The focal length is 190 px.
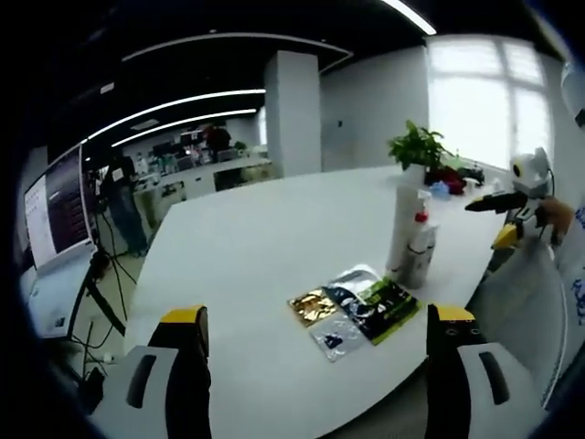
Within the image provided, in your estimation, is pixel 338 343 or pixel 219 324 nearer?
pixel 338 343

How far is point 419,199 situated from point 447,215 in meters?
0.465

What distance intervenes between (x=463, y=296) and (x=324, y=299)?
10.70 inches

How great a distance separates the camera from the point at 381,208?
69.3 centimetres

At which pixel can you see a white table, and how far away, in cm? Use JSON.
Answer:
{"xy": [265, 247], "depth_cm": 47.7}

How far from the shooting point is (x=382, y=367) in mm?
189

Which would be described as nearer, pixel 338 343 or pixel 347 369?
pixel 347 369

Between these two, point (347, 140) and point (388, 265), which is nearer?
point (388, 265)

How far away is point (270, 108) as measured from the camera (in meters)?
2.531

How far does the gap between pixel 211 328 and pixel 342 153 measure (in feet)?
10.987

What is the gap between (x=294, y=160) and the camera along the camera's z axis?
2786mm

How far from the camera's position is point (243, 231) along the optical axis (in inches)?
22.08

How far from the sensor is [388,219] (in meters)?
0.595

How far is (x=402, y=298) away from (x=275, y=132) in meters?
2.824

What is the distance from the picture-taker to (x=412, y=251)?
288mm

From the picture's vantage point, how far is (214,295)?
1.046 ft

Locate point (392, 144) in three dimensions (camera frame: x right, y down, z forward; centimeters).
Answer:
(49.3, -48.8, 103.1)

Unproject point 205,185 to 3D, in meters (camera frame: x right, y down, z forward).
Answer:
(-1.280, -0.487, 2.055)
